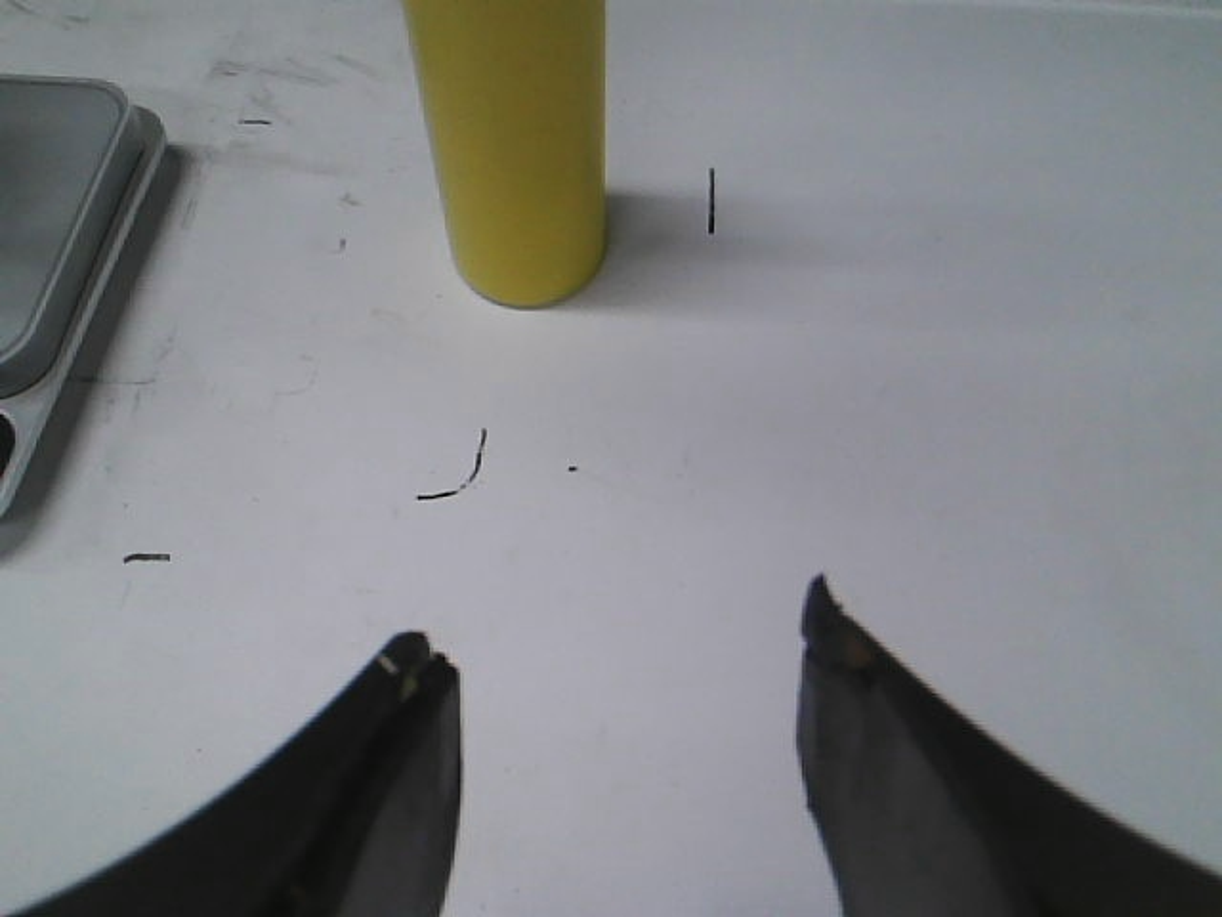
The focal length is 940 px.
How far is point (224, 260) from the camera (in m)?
0.389
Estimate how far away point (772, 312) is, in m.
0.379
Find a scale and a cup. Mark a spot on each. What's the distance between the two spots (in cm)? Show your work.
Scale: pixel (83, 151), depth: about 36.8 cm
Cup: pixel (510, 71), depth: about 27.8 cm
Difference in the image plane: about 17.5 cm
Depth difference = 36.8 - 27.8 = 9.0 cm
Distance = sqrt(difference in the image plane^2 + depth difference^2) = sqrt(17.5^2 + 9.0^2) = 19.7 cm
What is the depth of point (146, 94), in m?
0.439
